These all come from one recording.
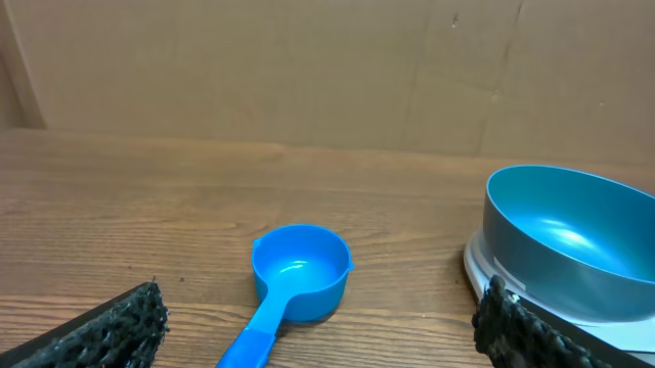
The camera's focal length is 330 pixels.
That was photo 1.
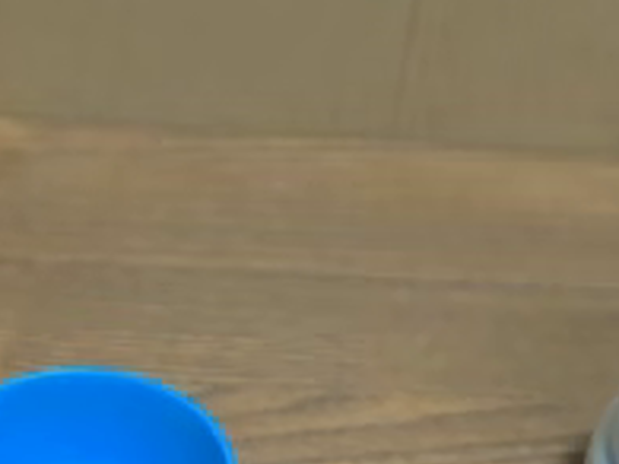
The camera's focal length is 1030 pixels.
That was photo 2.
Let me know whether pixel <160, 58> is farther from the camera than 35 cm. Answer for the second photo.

Yes

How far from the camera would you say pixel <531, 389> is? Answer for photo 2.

43.3 cm

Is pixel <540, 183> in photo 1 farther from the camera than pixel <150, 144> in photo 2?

No

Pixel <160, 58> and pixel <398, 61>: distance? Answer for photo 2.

14.0 cm

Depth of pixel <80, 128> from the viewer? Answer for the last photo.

60.1 cm

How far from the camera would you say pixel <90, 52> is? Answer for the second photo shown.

59.7 cm

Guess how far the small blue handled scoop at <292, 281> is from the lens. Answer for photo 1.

32.0 cm

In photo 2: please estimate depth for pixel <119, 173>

55.6 cm

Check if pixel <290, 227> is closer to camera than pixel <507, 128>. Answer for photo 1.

Yes

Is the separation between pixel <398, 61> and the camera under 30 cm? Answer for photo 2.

No

